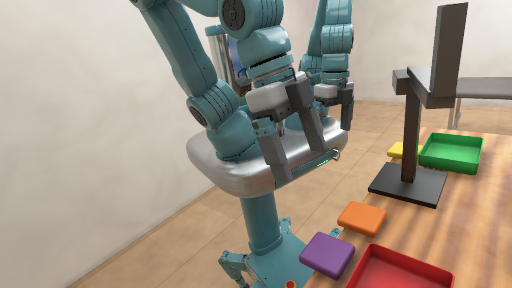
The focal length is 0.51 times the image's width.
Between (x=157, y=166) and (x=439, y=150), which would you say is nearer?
(x=439, y=150)

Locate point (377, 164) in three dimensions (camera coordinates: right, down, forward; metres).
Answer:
(1.042, 0.176, 2.283)

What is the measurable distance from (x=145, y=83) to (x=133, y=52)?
20.3 cm

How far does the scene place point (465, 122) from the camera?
8.927ft

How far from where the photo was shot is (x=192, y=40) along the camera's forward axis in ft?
1.929

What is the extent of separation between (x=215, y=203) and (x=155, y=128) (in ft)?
2.472

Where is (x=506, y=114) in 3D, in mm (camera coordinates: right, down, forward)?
(2570, -303, 2732)

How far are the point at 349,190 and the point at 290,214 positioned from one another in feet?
1.663

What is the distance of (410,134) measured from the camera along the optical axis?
666 millimetres

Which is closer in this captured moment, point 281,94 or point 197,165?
point 281,94

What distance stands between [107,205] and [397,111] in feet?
10.585

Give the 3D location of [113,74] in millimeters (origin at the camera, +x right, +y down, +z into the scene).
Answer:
(-875, -427, 1635)

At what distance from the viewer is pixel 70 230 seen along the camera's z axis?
158.7cm

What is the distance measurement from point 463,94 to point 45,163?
2.901 meters

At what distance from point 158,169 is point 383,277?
5.740 ft

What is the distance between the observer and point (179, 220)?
2.031 metres

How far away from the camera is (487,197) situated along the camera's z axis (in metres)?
0.645

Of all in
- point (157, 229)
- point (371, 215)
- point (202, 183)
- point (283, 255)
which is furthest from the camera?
point (202, 183)

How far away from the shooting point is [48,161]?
1.455 meters

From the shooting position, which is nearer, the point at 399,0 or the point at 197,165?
the point at 197,165

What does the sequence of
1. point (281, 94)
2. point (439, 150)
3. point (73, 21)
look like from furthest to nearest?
point (73, 21), point (439, 150), point (281, 94)

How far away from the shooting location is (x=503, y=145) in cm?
83.7

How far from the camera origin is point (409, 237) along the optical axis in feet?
1.890
